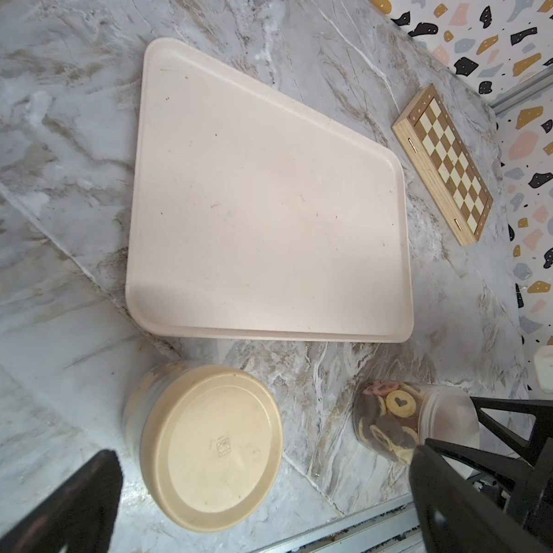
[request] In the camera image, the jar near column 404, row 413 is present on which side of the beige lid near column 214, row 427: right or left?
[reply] right
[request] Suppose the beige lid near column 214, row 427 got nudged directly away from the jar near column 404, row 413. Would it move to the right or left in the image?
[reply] left
